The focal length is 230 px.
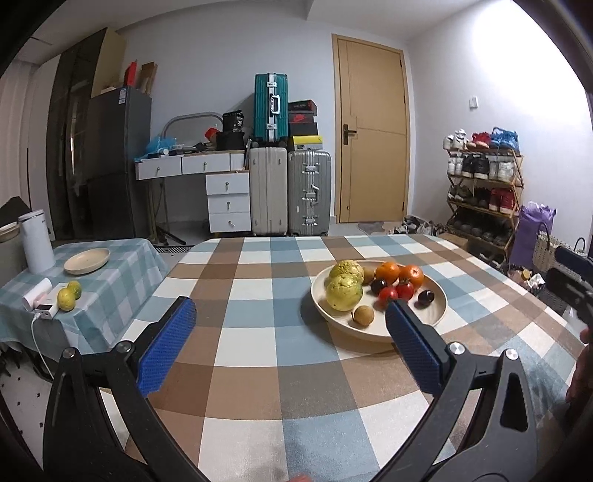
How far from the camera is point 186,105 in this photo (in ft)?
6.203

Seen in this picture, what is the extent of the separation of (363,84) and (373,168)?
99.5cm

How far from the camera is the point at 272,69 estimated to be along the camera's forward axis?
191.3 cm

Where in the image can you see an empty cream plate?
[86, 260]

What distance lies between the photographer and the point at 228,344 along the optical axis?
0.762 feet

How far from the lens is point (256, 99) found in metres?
1.610

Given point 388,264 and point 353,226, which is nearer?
point 388,264

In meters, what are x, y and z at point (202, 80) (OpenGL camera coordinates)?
(-0.897, 1.549, -1.838)

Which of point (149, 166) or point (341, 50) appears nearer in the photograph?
point (149, 166)

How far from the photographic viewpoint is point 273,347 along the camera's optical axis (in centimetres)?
23.1

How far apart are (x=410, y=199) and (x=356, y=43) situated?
2034 millimetres

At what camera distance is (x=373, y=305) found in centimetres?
29.8

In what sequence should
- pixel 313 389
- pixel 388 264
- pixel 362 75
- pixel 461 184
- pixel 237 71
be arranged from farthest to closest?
pixel 362 75
pixel 237 71
pixel 461 184
pixel 388 264
pixel 313 389

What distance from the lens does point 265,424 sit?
0.136 metres

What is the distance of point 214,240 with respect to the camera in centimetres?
57.5

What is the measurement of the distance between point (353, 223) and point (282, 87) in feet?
5.278

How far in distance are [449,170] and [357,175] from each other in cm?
106.6

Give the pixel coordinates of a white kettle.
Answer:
(35, 241)

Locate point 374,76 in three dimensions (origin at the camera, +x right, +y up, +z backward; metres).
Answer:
(0.975, 1.793, -2.058)
